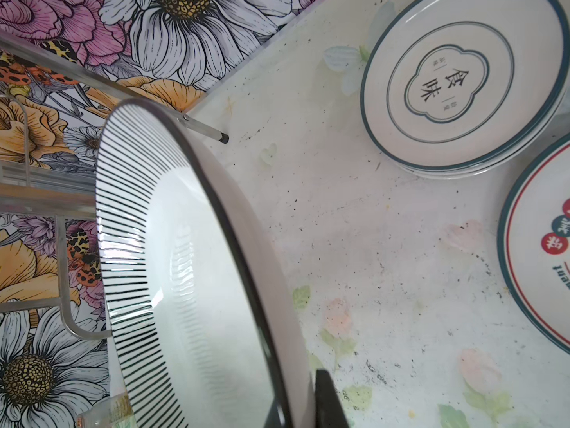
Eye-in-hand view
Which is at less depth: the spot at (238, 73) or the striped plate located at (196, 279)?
the striped plate located at (196, 279)
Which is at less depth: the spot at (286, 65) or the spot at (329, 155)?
the spot at (329, 155)
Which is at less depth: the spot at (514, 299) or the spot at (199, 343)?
the spot at (199, 343)
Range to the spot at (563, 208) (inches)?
8.6 in
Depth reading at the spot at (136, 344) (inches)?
7.7 in
